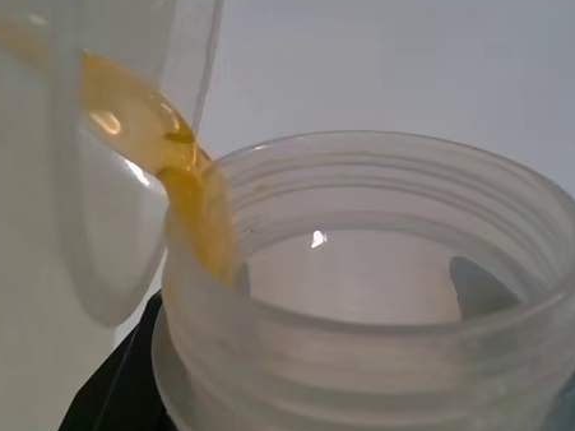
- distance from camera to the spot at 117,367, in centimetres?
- 6.9 centimetres
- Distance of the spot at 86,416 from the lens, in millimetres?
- 64 millimetres
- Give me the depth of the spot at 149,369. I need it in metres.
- 0.069 metres
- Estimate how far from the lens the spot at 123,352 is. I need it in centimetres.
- 7.1 centimetres
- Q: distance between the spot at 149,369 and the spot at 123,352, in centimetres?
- 0.5 centimetres
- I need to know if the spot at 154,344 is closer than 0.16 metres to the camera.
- yes
